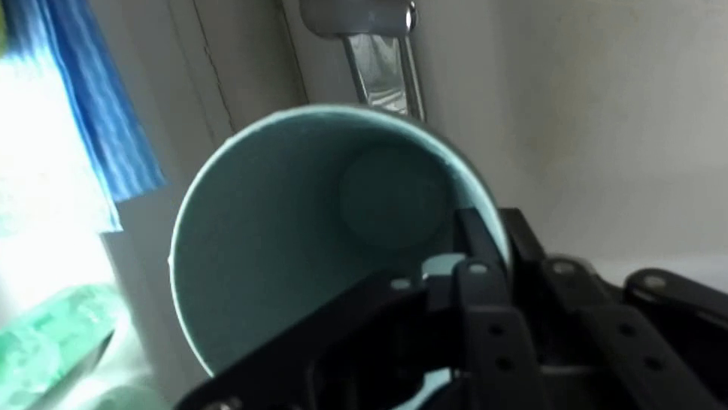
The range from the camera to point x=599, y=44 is 24 inches.
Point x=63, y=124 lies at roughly 11 inches from the camera.
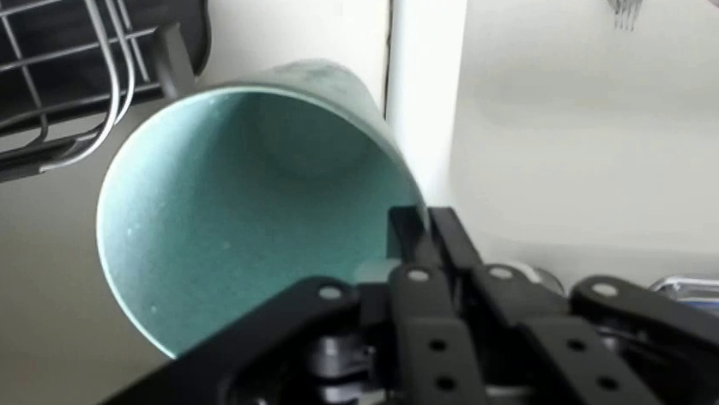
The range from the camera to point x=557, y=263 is 18 inches.
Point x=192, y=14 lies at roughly 15 inches from the camera.
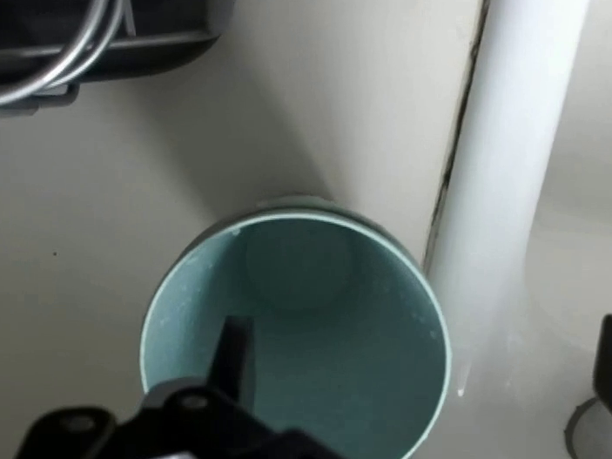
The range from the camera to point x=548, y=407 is 13 inches.
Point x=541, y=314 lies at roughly 13 inches from the camera.
